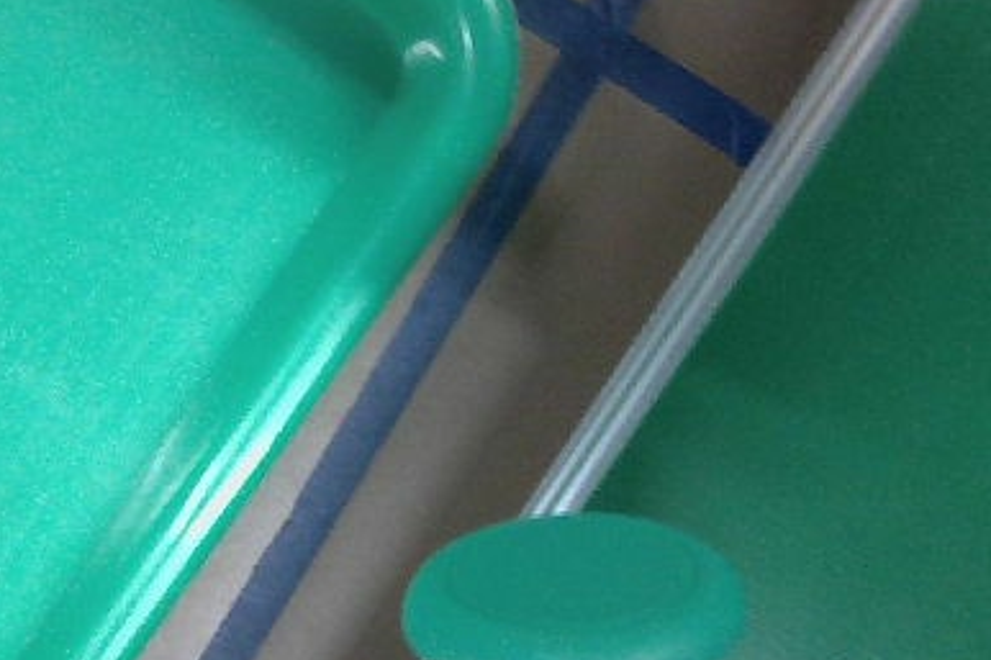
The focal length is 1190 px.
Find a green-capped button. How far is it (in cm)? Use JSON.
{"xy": [589, 609], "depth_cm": 13.8}
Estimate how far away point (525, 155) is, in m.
0.244
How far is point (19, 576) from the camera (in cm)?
25.5
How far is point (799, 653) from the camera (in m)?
0.188
